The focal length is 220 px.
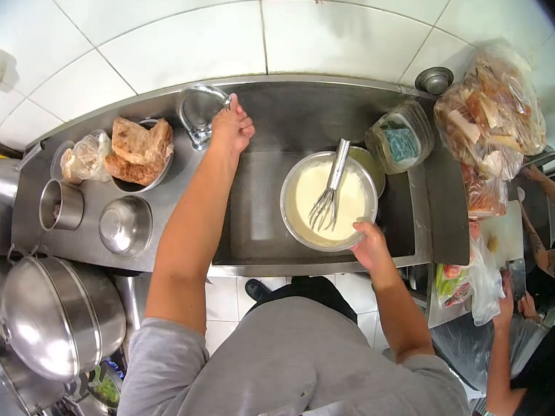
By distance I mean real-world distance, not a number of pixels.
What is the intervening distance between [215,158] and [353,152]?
18.77 inches

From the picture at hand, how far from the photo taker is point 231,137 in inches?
13.43

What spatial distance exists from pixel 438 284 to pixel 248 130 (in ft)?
1.900

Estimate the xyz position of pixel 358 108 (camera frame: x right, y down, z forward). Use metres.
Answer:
(0.207, -0.250, 0.497)

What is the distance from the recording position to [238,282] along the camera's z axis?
4.259 feet

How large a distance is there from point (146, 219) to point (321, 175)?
42.2 cm

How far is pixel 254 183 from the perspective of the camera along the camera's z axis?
2.409 ft

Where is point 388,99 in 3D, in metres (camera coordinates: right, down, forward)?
(0.262, -0.254, 0.432)

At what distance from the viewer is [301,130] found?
0.622 meters

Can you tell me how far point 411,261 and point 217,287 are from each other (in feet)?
3.551

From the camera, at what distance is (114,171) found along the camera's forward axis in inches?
16.20

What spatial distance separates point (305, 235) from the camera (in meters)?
0.444

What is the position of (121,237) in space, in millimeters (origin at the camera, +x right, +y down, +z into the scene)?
(-367, 70, 430)

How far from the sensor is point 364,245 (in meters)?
0.410

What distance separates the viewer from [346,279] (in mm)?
1212

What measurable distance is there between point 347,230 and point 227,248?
0.402 meters

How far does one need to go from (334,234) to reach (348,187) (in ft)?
0.345

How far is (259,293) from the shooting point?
1.225 metres
